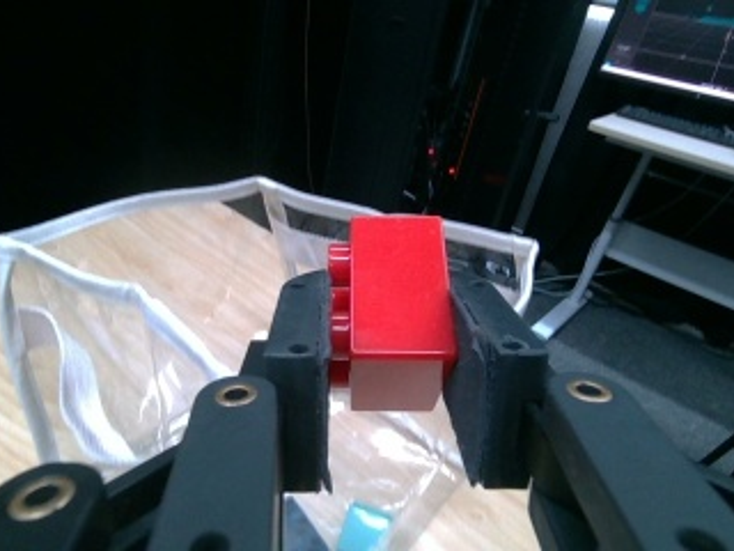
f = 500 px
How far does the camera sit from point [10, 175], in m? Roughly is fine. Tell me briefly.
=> From the lens, point [10, 175] is about 1.20 meters away.
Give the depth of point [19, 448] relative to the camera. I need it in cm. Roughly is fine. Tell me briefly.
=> Point [19, 448] lies at roughly 34 centimeters from the camera.
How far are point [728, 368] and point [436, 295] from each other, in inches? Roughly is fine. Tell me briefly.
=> Point [436, 295] lies at a distance from point [728, 368] of about 85 inches.
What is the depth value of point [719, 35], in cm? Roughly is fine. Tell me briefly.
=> In this image, the depth of point [719, 35] is roughly 149 centimeters.
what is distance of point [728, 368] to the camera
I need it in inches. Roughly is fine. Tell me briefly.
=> Point [728, 368] is at a depth of 72 inches.
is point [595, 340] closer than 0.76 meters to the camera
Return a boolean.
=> False
